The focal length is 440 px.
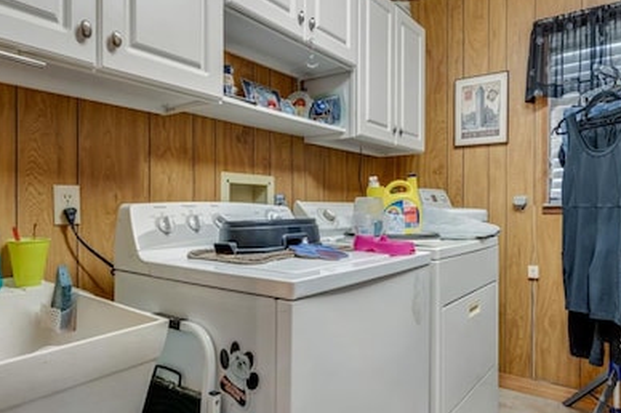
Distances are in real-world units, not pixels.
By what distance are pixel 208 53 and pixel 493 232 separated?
4.66 ft

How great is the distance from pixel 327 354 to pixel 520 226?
2026 millimetres

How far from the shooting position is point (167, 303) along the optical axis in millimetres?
1199

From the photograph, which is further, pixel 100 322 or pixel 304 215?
pixel 304 215

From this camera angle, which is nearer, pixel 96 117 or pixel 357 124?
pixel 96 117

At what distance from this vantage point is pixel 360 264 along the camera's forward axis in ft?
3.80

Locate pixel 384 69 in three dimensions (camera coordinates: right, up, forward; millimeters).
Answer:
(407, 735, 2354)

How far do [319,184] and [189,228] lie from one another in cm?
114

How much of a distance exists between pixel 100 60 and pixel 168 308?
0.67 metres

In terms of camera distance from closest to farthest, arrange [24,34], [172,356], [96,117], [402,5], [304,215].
[24,34]
[172,356]
[96,117]
[304,215]
[402,5]

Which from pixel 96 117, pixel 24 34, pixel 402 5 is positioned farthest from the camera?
pixel 402 5

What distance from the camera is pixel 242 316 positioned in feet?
3.37

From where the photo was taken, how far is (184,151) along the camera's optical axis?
5.90 ft

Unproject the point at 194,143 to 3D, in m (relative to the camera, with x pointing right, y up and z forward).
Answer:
(-0.47, 0.26, 1.83)

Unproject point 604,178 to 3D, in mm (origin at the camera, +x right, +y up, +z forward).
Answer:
(1291, 121, 1851)

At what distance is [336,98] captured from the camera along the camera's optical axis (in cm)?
218

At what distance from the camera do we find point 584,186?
1.92m

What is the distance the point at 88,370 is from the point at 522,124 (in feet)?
8.50

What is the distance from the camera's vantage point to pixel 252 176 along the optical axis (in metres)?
2.06

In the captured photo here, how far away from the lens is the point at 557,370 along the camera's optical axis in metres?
2.47

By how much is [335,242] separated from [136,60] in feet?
3.42

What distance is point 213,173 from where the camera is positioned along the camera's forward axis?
1.91 m

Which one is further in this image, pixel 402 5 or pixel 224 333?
pixel 402 5
